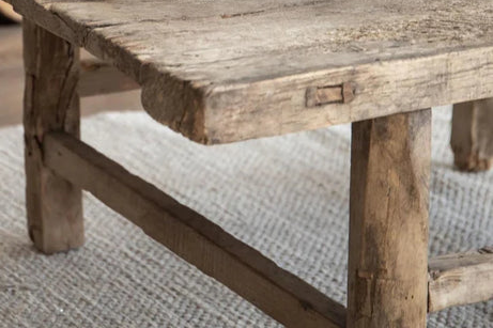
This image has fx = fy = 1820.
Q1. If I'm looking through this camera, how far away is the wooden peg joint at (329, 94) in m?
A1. 1.6

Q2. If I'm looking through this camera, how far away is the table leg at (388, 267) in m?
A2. 1.8

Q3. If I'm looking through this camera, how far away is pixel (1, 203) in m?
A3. 2.6

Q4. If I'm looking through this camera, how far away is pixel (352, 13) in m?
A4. 1.8

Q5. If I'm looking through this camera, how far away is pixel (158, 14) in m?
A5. 1.8

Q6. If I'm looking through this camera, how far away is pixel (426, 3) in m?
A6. 1.8

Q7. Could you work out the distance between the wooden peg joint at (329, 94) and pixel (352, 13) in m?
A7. 0.2

